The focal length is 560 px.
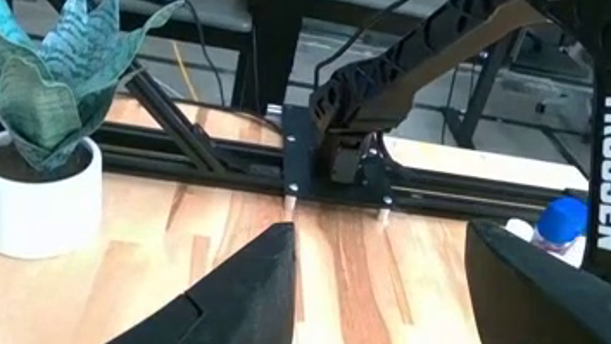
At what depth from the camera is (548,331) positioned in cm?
7.3

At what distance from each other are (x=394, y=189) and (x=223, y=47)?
1.435 ft

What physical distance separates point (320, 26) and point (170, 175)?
0.501 m

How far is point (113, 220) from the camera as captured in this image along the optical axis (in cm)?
53.7

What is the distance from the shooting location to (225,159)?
2.043ft

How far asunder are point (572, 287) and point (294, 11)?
0.882m

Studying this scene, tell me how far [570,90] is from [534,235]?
11.003 feet

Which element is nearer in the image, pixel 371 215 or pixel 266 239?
pixel 266 239

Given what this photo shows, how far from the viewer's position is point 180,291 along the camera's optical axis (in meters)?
0.481

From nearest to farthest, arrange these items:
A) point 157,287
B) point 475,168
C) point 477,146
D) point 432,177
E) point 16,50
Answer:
point 16,50 → point 157,287 → point 432,177 → point 475,168 → point 477,146

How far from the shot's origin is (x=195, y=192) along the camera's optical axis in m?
0.598

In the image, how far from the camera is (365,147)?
2.040 feet

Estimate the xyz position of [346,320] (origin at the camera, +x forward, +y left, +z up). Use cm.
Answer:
(48.7, -3.6, -12.7)

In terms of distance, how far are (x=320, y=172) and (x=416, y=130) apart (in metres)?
2.077

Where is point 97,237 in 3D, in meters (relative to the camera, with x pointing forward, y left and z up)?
(0.513, 0.185, -0.058)

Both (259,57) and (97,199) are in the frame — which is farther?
(259,57)

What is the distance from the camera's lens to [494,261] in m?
0.088

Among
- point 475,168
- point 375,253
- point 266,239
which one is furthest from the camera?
point 475,168

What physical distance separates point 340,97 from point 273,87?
16.90 inches

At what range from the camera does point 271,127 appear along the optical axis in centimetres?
73.8

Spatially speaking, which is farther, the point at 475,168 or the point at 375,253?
the point at 475,168

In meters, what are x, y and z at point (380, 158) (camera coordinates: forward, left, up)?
(0.671, -0.091, 0.017)

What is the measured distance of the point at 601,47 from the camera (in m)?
0.337
